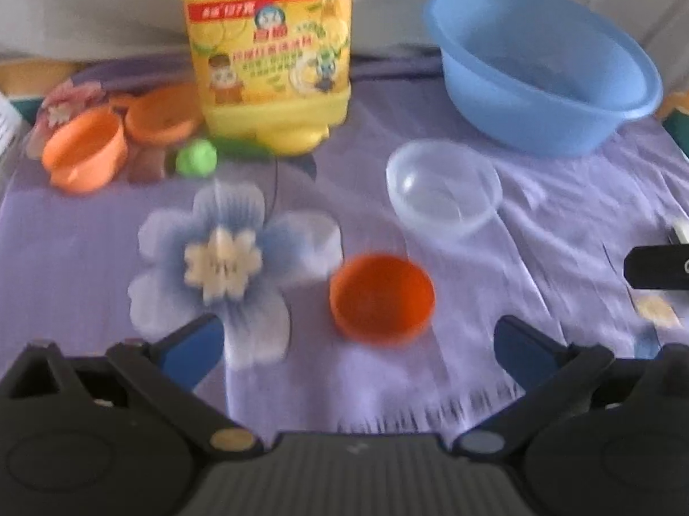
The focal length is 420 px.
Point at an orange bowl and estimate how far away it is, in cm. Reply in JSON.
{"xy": [382, 297], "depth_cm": 28.0}
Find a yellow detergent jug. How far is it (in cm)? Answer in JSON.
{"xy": [270, 21], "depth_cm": 32.2}
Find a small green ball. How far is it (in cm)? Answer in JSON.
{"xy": [196, 158], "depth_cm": 35.5}
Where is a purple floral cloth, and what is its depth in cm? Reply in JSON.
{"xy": [553, 249], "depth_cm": 32.6}
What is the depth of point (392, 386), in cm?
24.9
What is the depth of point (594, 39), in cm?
44.4
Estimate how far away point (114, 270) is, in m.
0.298
